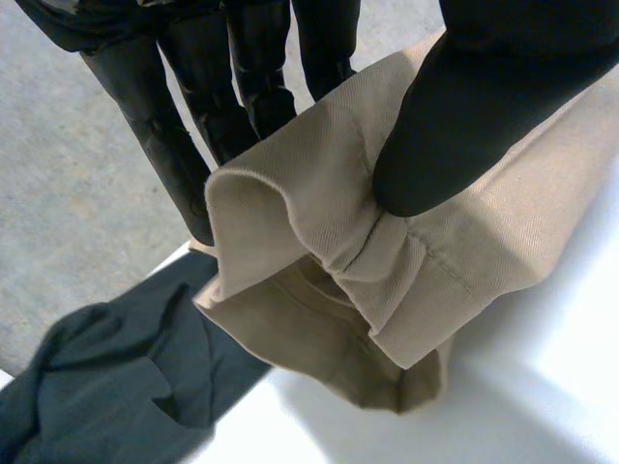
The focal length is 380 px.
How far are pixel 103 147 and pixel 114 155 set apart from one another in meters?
0.018

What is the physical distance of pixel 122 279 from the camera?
2.092 ft

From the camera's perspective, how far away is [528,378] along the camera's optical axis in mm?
174

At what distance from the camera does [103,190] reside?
23.60 inches

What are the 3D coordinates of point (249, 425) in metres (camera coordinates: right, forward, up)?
(-0.036, 0.221, -0.111)

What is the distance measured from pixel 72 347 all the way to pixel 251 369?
0.186 m

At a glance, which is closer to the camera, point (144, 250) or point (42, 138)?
point (42, 138)

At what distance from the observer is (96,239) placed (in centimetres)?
61.0

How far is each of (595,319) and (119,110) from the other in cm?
63.7

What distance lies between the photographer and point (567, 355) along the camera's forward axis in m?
0.174

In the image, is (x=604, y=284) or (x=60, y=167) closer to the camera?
(x=604, y=284)

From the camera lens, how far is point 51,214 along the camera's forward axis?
0.578 m

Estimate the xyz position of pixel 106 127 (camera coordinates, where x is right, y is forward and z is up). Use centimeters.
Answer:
(-31.5, 58.3, 16.7)

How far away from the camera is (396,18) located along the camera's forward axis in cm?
73.1

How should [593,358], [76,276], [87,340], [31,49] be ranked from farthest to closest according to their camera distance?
[76,276] → [31,49] → [87,340] → [593,358]

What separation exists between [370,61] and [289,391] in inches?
26.61

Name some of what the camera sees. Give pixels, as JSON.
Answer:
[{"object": "bunched tan trousers", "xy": [387, 250]}]

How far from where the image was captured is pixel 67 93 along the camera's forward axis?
0.554 metres
